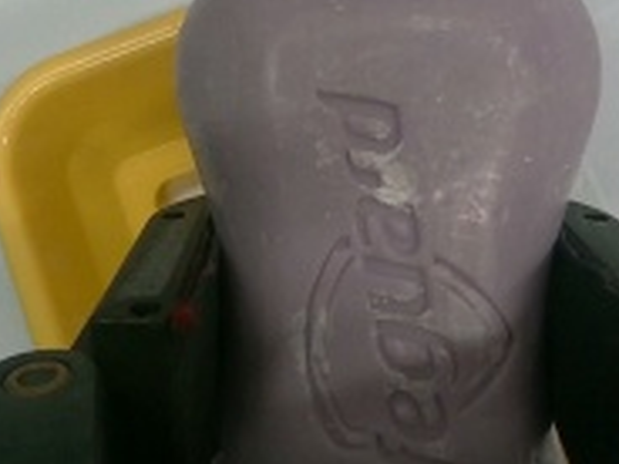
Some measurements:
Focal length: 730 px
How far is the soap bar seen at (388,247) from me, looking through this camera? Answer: 7.5 cm
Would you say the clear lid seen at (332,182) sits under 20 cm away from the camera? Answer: I can't spot any clear lid.
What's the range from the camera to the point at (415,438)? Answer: 7.3 cm
